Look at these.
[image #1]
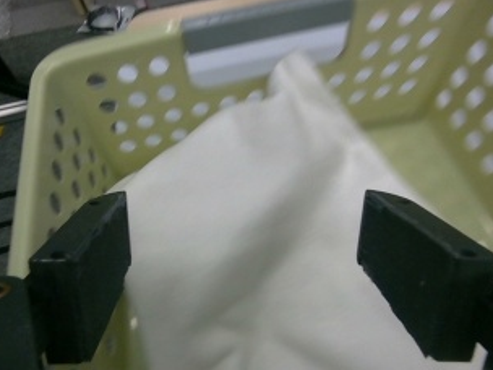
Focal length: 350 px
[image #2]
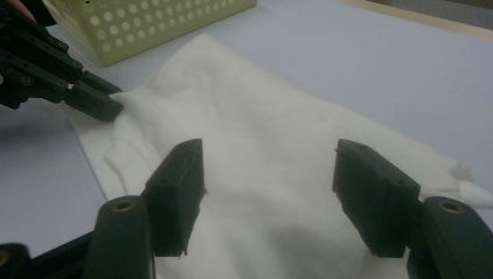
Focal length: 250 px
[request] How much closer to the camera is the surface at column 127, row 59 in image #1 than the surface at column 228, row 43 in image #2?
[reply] 181 millimetres
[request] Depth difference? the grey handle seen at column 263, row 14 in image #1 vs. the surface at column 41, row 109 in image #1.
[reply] about 21 millimetres
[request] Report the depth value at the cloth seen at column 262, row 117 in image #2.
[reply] about 209 millimetres
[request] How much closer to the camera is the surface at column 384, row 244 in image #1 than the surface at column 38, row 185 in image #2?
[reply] 98 millimetres
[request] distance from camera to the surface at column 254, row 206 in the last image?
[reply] about 168 millimetres
